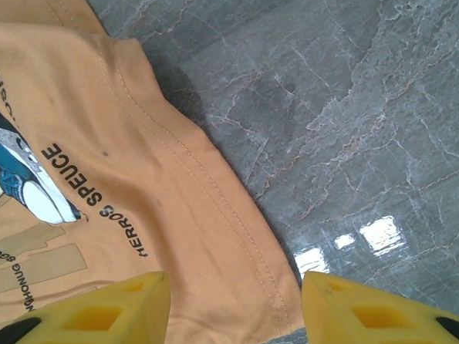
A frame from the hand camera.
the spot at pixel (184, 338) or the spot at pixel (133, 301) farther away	The spot at pixel (184, 338)
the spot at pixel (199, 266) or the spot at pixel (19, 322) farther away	The spot at pixel (199, 266)
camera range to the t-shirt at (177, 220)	0.170 m
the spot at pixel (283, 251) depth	0.168 m
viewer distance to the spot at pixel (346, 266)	0.166 m
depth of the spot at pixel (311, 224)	0.163 m
